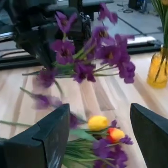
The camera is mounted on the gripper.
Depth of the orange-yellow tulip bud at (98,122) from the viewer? ~35.1 cm
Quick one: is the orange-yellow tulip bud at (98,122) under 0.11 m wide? yes
